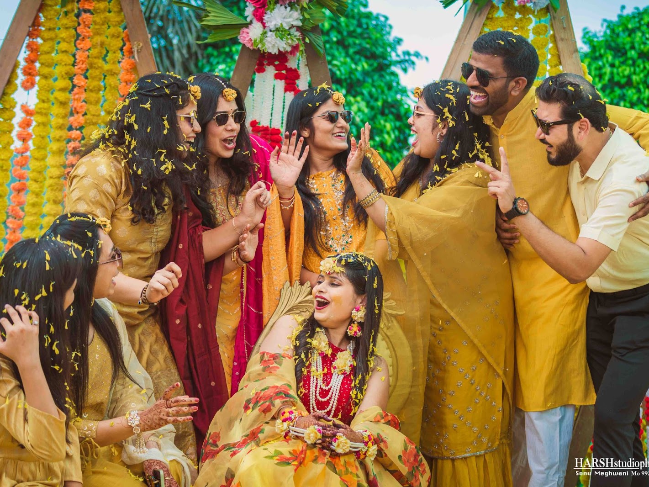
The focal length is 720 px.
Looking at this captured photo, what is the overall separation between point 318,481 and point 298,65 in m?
2.82

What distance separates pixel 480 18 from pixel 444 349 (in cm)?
214

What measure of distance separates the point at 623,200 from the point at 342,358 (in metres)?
1.39

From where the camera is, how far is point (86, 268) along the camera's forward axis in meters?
2.71

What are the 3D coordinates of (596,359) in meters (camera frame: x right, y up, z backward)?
(1.29, -0.55, -3.40)

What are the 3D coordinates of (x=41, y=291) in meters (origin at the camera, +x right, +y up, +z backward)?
(-0.99, -0.17, -2.55)

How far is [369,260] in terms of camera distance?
11.0 ft

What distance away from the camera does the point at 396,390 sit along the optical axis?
3.32 meters

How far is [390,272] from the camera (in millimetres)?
3478

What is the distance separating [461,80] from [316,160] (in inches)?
40.7

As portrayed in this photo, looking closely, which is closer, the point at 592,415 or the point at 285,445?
the point at 285,445

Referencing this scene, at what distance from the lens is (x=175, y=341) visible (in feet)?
11.7

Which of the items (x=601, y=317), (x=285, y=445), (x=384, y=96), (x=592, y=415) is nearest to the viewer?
(x=285, y=445)

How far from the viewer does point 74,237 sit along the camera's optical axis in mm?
2742

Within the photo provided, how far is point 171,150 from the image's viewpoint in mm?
3510

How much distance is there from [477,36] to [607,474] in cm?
261

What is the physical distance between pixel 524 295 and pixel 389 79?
642cm

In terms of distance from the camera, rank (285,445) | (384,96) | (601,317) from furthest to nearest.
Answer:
(384,96) → (601,317) → (285,445)

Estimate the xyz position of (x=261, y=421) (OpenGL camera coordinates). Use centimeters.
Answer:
(-26, -74, -299)

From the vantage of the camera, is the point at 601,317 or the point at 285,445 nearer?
the point at 285,445

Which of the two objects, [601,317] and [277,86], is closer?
[601,317]

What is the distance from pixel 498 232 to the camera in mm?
3512

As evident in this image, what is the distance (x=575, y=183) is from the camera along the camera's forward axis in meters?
3.36
